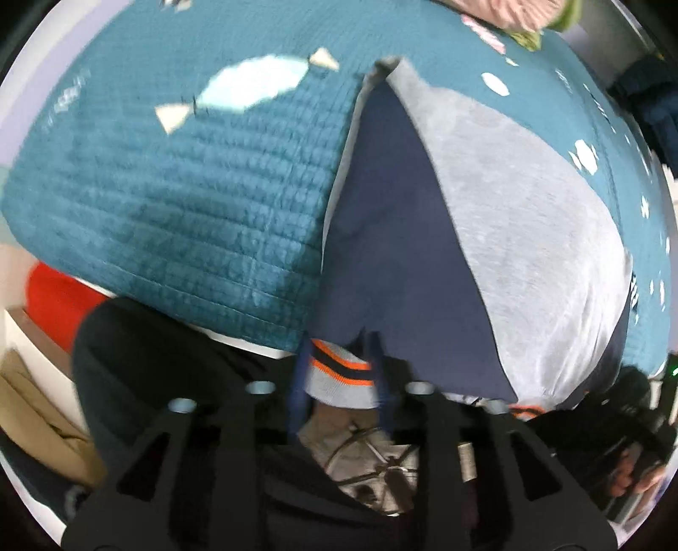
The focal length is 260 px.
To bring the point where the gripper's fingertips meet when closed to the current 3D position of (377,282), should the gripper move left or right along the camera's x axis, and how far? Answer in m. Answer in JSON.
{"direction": "right", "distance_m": 0.023}

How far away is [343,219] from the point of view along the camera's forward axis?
0.16 m

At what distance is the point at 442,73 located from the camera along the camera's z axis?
212 millimetres

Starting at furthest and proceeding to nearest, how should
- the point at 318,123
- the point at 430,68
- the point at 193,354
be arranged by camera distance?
the point at 430,68
the point at 318,123
the point at 193,354

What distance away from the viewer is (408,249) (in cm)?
16.0

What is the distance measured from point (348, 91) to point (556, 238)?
0.837 feet

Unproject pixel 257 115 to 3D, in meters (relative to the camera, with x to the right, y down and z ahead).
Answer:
(-0.065, -0.124, 0.171)

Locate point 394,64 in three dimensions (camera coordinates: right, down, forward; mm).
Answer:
(44, -166, 155)

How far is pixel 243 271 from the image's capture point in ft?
0.52

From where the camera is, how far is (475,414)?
0.07 m

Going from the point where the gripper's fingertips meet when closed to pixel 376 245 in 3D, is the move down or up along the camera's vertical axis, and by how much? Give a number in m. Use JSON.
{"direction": "up", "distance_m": 0.051}

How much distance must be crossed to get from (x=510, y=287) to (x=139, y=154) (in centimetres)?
33.3

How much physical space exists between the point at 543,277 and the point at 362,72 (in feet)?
0.85

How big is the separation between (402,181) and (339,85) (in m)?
0.12

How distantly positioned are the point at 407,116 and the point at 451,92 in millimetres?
101

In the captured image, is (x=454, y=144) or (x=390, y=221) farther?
(x=454, y=144)

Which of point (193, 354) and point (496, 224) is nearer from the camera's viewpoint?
point (193, 354)

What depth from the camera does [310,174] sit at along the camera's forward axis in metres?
0.17

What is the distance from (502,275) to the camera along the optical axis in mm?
187

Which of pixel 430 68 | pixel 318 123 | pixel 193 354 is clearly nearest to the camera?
pixel 193 354

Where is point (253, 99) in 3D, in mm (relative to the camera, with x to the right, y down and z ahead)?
(-71, -144, 172)

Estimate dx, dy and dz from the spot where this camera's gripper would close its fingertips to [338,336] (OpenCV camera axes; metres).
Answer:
(0.000, 0.001, 0.014)

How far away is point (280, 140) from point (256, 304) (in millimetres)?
119

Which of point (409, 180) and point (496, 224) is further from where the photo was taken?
point (496, 224)

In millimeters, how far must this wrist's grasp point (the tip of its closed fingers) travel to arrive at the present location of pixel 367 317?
27

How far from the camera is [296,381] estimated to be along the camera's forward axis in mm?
87

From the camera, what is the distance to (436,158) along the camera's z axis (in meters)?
0.19
